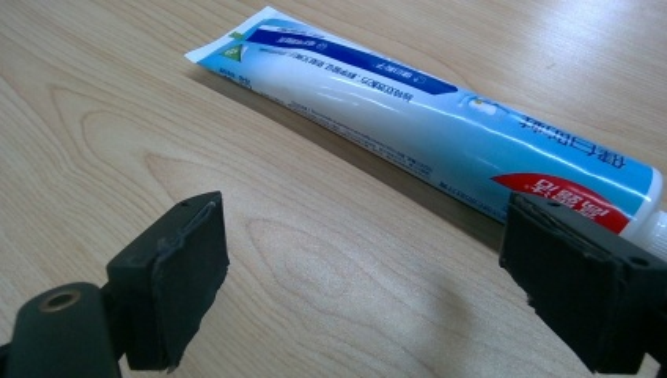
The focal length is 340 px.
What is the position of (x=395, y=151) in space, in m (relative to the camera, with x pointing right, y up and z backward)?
(0.024, 0.014, -0.132)

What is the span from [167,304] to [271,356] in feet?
0.182

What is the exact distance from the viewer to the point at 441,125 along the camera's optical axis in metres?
0.120

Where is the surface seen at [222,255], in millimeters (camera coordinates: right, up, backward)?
(-29, -18, -89)

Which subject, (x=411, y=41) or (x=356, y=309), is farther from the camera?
(x=411, y=41)

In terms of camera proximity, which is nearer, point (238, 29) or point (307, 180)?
point (307, 180)

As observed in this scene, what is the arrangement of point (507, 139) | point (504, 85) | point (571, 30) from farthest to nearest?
point (571, 30) → point (504, 85) → point (507, 139)

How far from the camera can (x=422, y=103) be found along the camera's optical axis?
12.4 centimetres

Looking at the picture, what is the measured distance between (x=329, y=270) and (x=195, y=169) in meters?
0.071

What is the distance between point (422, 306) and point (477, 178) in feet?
0.157

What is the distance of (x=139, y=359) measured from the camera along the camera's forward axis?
0.210ft

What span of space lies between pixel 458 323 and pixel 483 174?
51 mm

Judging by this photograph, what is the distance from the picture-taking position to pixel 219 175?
0.470ft

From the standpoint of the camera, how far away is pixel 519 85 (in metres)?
0.176

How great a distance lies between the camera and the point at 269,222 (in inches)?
5.21

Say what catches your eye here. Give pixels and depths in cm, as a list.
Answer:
- tube [417,118]: 12.3 cm

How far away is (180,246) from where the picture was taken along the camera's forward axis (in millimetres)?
68

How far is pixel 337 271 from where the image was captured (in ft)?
0.403
